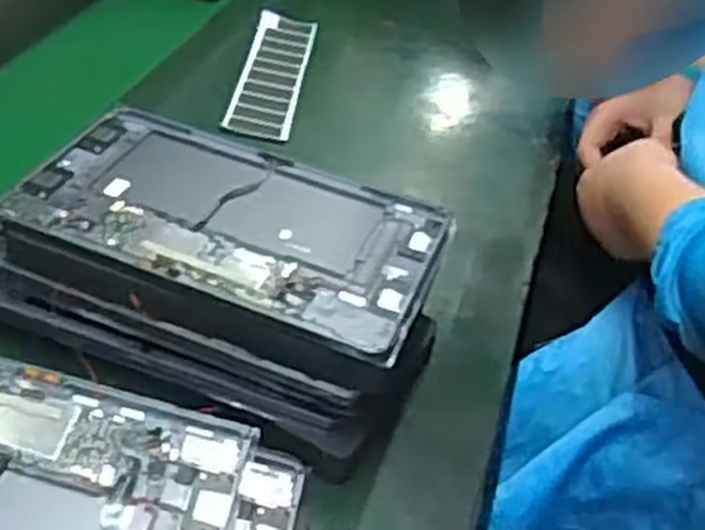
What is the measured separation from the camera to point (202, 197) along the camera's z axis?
609mm

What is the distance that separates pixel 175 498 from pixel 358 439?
5.32 inches

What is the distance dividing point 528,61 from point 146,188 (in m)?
0.598

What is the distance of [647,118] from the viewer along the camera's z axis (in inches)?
36.83

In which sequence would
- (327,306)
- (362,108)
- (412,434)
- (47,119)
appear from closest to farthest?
(327,306) → (412,434) → (47,119) → (362,108)

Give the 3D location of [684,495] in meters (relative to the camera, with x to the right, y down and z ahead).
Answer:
(0.272, 0.193, 0.827)

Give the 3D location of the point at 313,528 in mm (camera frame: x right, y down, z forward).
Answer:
(-22, 147, 519)

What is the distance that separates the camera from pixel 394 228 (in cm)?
61.8

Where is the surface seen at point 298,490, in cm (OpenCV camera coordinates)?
(-3.0, 12.2, 50.2)

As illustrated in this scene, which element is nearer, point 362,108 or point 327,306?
point 327,306

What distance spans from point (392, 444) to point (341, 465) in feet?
0.156

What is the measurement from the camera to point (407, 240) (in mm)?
609

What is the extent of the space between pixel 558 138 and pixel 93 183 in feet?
1.725

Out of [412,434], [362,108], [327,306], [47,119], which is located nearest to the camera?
[327,306]

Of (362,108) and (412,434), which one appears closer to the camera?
(412,434)

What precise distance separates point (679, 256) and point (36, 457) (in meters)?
0.438

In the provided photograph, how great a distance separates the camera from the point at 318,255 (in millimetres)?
577

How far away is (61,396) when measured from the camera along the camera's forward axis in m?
0.479

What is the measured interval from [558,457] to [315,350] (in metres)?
0.389

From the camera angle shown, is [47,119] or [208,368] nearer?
[208,368]

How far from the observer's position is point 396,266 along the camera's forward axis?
58.1 cm

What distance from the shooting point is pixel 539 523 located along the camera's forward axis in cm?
86.6

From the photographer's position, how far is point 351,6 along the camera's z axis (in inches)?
44.70
